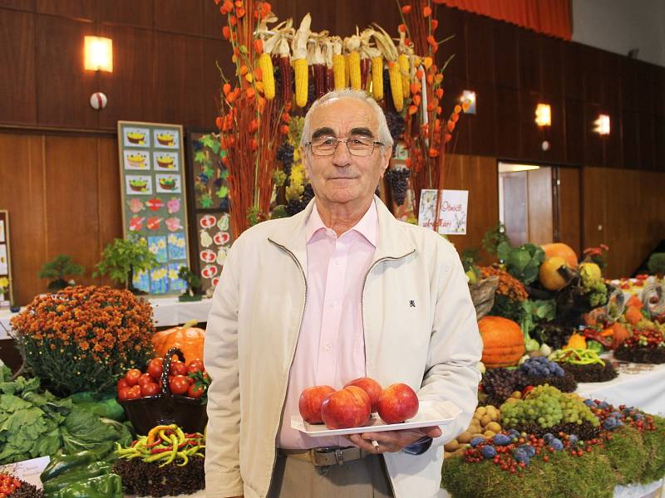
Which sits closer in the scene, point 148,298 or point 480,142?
point 148,298

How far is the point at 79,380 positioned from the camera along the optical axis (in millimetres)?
2322

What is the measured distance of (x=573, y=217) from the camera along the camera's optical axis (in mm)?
11617

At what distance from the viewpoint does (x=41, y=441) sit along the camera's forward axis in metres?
1.96

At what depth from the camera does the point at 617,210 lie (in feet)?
40.1

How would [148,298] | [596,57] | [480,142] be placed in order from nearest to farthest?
[148,298] < [480,142] < [596,57]

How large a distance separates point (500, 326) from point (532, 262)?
59cm

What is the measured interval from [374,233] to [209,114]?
6.10 m

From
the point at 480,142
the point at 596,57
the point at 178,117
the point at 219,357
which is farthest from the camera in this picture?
the point at 596,57

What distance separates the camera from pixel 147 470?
5.88ft

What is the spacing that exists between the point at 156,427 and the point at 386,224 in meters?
0.96

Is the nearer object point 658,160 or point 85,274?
point 85,274

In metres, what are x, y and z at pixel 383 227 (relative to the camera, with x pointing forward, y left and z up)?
(1.55, -0.13, 0.05)

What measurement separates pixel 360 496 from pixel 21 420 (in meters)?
1.15

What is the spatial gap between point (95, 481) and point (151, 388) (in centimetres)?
51

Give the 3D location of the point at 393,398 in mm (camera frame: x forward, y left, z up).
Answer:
(1258, -122, -300)

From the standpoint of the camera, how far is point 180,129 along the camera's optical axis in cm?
695

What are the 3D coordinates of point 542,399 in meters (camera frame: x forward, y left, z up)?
(2.33, -0.78, -0.56)

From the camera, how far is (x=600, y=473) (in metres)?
2.04

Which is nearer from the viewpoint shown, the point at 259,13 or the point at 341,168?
the point at 341,168

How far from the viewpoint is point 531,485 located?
6.23 ft

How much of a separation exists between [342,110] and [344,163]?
127 mm

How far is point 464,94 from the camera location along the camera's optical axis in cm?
971
